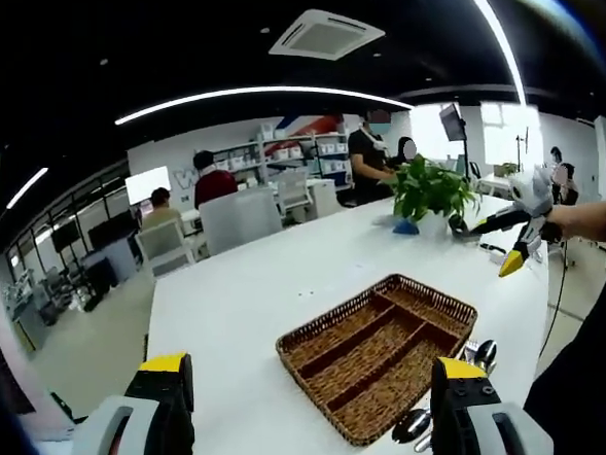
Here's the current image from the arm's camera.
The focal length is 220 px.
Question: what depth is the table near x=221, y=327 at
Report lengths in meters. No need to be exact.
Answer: 0.5 m

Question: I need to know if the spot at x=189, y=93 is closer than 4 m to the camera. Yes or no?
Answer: yes

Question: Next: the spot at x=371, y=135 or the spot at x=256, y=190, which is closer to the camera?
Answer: the spot at x=256, y=190

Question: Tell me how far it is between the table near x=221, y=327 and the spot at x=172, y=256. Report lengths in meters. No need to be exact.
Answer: 1.6 m

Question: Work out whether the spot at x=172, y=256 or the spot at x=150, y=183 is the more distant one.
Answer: the spot at x=150, y=183

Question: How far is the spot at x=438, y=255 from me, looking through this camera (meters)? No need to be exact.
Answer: 0.6 m

